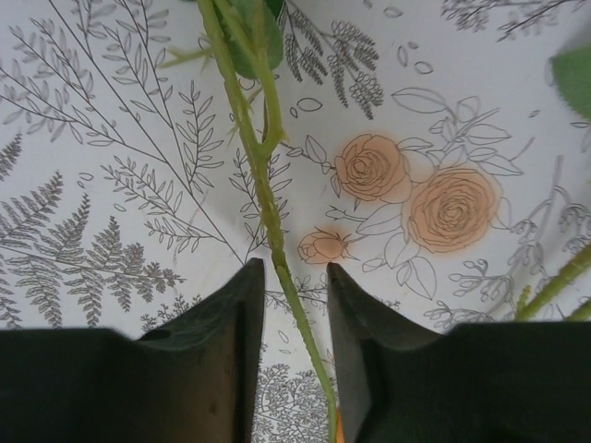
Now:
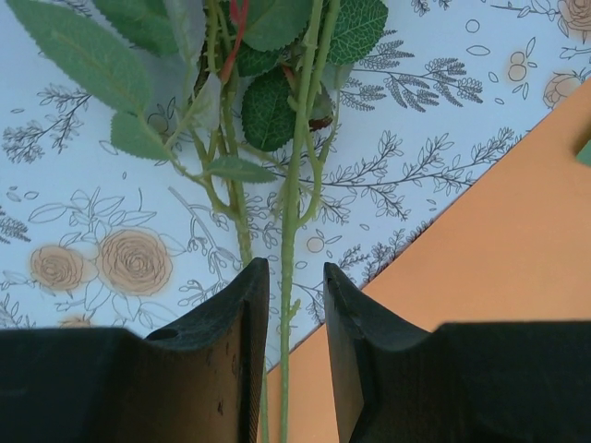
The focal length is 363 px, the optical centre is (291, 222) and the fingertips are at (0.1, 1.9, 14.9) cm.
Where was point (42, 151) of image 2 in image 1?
[484, 25]
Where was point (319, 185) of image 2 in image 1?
out of view
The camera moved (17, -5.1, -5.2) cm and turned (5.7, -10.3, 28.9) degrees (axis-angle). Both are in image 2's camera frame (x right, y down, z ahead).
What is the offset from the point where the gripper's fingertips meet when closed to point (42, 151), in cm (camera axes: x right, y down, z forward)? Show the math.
Match in image 1: (484, 25)
Lens distortion: small
Corrected for the turn = (484, 25) rotated by (-5.7, 10.3, -28.9) degrees = (439, -31)
Disparity in x = 439 - 42 = 397 px
Pixels from centre = 439 - 291 = 148 px
Depth = (focal length × move right - pixels from centre × move ahead) / disparity = (363 × 17 - 148 × (-5.2)) / 397 = (6171 - (-769.6)) / 397 = 6940.6 / 397 = 17.5 cm
Right of the camera ≈ -12.2 cm
Down from the camera ≈ -3.4 cm
Offset = (right, down, depth) - fingertips = (-12.2, -3.4, 17.5) - (0.1, 1.9, 14.9) = (-12.3, -5.3, 2.6) cm
Would the fingertips close on that exact spot? no
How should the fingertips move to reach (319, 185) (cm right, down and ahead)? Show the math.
Match in image 1: out of view, so can't triangulate
Depth ≈ 17.8 cm
Right of the camera = (x - centre x) × depth / focal length = (319 - 291) × 17.8 / 363 = 1.4 cm
Down from the camera = (y - centre y) × depth / focal length = (185 - 222) × 17.8 / 363 = -1.8 cm
Offset = (right, down, depth) - fingertips = (1.4, -1.8, 17.8) - (0.1, 1.9, 14.9) = (1.3, -3.7, 2.9) cm
Would the fingertips close on that exact spot? no
